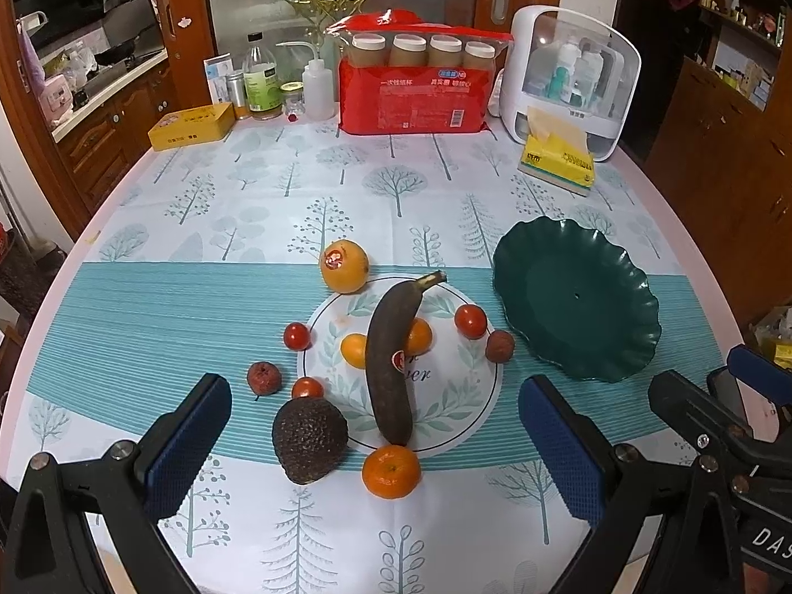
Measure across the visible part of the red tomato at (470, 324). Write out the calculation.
Physical size ≈ 3.5 cm
Edge pixels: (470, 304), (470, 339)
Size in pixels = 339 − 304 = 35 px
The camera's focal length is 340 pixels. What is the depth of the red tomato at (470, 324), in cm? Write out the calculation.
Distance from the camera = focal length × physical size / size in pixels = 340 × 3.5 / 35 = 34.0 cm
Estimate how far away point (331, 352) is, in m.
0.33
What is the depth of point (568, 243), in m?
0.42
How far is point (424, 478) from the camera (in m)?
0.26
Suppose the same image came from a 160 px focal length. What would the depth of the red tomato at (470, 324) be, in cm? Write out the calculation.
Distance from the camera = focal length × physical size / size in pixels = 160 × 3.5 / 35 = 16.0 cm
